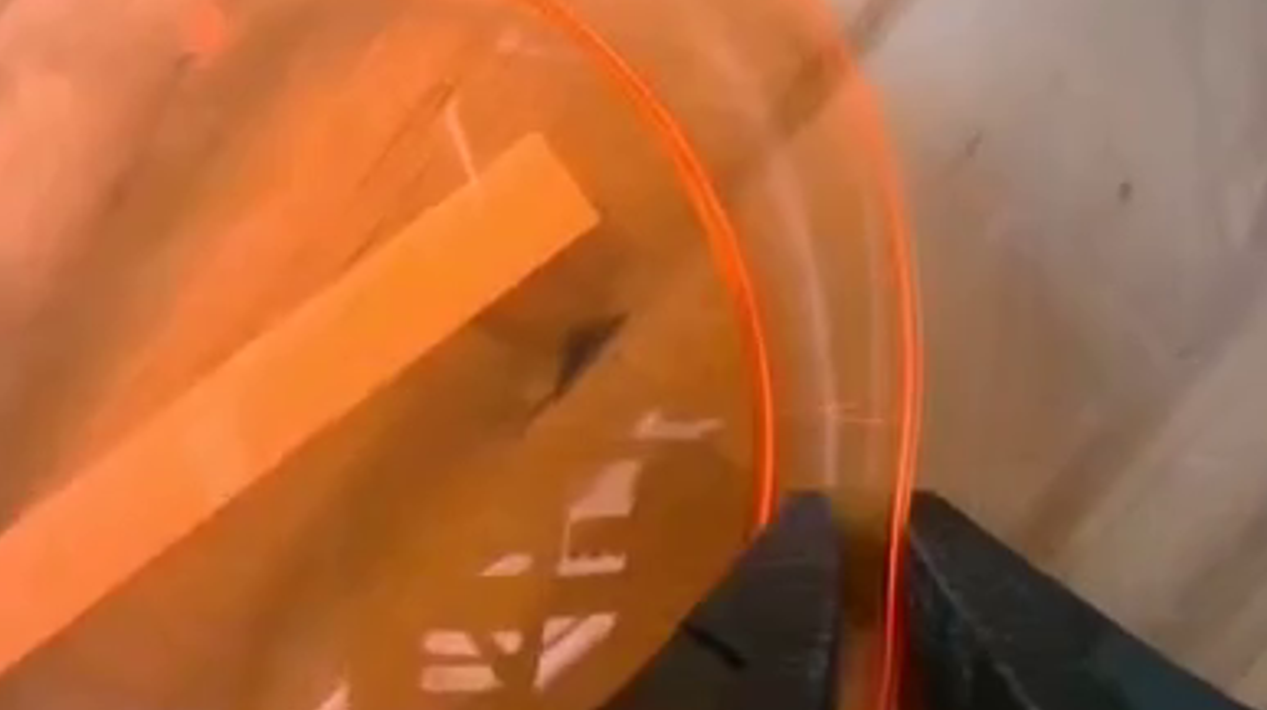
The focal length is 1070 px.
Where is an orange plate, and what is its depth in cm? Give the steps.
Position in the image: (266, 387)
Edge pixels: (170, 404), (237, 493)
Apparent span = sqrt((237 - 170)**2 + (493 - 404)**2) = 111 px
True span ~ 1.4 cm
Distance = focal length * true span / apparent span = 1070 * 1.4 / 111 = 13.5 cm
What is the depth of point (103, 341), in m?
0.13
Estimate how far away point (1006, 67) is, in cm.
10.9
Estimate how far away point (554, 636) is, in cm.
11.8
